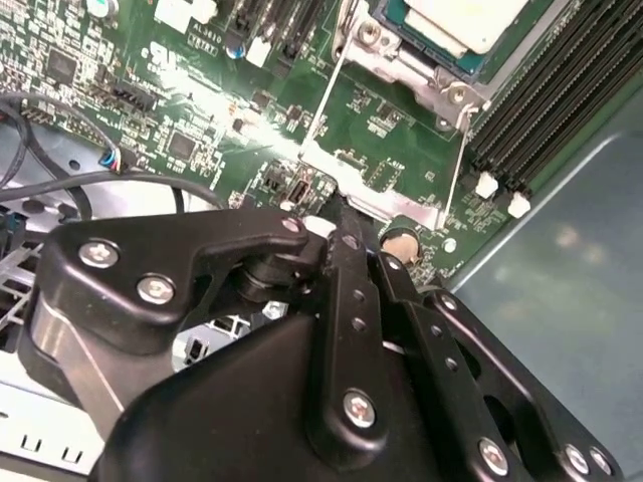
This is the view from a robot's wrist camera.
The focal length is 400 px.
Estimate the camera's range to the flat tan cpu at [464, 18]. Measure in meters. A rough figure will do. I'd estimate 0.15 m.
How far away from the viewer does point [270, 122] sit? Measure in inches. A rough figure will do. The camera is 7 in from point [270, 122].
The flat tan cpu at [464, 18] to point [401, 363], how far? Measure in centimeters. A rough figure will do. ~13 cm
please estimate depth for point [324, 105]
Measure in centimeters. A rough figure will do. Maybe 18 cm.
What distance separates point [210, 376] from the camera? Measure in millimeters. It's 63 mm away.
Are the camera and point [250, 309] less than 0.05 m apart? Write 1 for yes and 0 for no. 0
